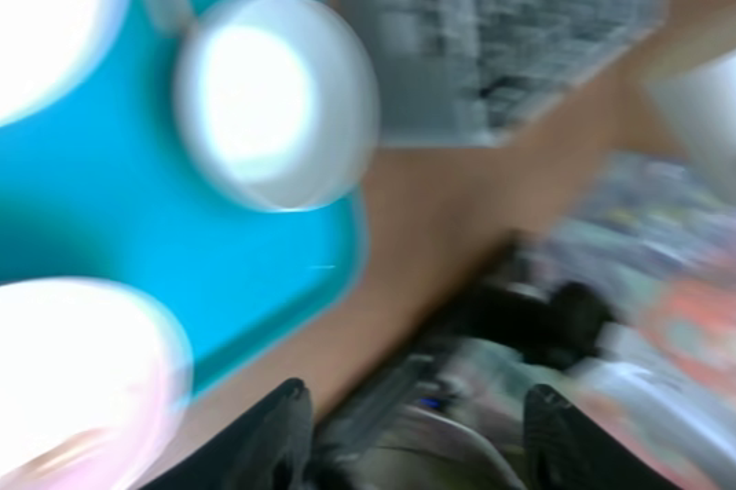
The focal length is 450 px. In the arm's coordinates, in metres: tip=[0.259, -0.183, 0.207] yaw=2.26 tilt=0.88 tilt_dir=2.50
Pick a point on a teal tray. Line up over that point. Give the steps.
Teal tray: at (102, 208)
Where the gripper would land: (99, 232)
Gap right in the image: about 0.002 m
Gap up in the image: about 0.012 m
Image right, in the arm's axes = (cos(yaw), sin(yaw)) = (cos(2.26), sin(2.26)) = (-0.636, 0.772)
Image up, in the arm's axes = (-sin(yaw), cos(yaw)) = (-0.772, -0.636)
Move = gap right * image right + gap up * image up = 0.002 * (-0.636, 0.772) + 0.012 * (-0.772, -0.636) = (-0.011, -0.006) m
New position = tip + move = (0.259, -0.183) + (-0.011, -0.006) = (0.248, -0.189) m
Length of the move = sqrt((-0.011)^2 + (-0.006)^2) = 0.013 m
Lined up before the move (within 0.02 m)? 0.013 < 0.02, so yes
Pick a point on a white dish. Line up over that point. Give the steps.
White dish: at (275, 105)
Where the gripper would land: (99, 232)
Gap right in the image: about 0.108 m
Gap up in the image: about 0.067 m
Image right, in the arm's axes = (cos(yaw), sin(yaw)) = (cos(2.26), sin(2.26)) = (-0.636, 0.772)
Image up, in the arm's axes = (-sin(yaw), cos(yaw)) = (-0.772, -0.636)
Move = gap right * image right + gap up * image up = 0.108 * (-0.636, 0.772) + 0.067 * (-0.772, -0.636) = (-0.120, 0.041) m
New position = tip + move = (0.259, -0.183) + (-0.120, 0.041) = (0.139, -0.142) m
Length of the move = sqrt((-0.120)^2 + 0.041^2) = 0.127 m
Lined up before the move (within 0.02 m)? 0.127 >= 0.02, so no
